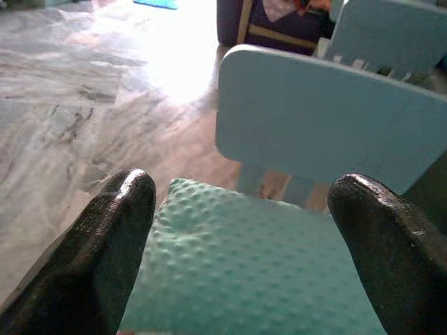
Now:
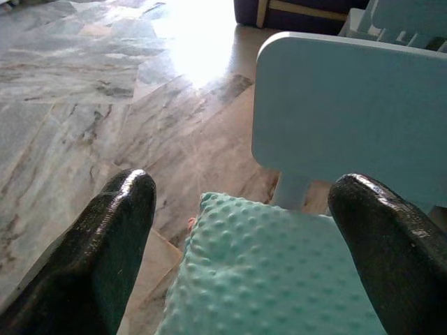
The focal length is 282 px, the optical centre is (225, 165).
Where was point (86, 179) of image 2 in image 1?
[63, 175]
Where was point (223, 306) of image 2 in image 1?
[182, 262]
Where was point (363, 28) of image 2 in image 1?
[329, 56]
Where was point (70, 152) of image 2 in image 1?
[49, 149]
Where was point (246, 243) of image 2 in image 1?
[204, 215]
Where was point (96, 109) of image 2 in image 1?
[77, 112]
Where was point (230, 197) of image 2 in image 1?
[196, 182]
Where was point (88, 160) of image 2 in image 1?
[66, 157]
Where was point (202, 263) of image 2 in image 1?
[166, 230]
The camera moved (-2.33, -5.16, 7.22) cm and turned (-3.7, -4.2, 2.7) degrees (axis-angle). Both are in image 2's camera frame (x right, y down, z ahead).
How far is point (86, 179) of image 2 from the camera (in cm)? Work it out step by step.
Same point in image 1: (63, 175)
Lens distortion: small
Corrected for the turn = (63, 175) rotated by (3.7, 4.2, -2.7) degrees = (90, 164)
Disparity in y = 164 - 179 = -15 px
Pixels from centre = 164 - 165 = -1 px
Depth = (focal length * move down - pixels from centre * move ahead) / disparity = (282 * (-5.16) - (-1) * 7.22) / (-15) = (-1455.12 - (-7.22)) / (-15) = -1447.9 / (-15) = 96.5 cm
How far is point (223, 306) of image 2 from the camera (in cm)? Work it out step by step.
Same point in image 1: (182, 262)
Lens distortion: small
Corrected for the turn = (182, 262) rotated by (3.7, 4.2, -2.7) degrees = (208, 243)
Disparity in y = 243 - 306 = -63 px
Pixels from centre = 243 - 165 = 78 px
Depth = (focal length * move down - pixels from centre * move ahead) / disparity = (282 * (-5.16) - 78 * 7.22) / (-63) = (-1455.12 - 563.16) / (-63) = -2018.28 / (-63) = 32.0 cm
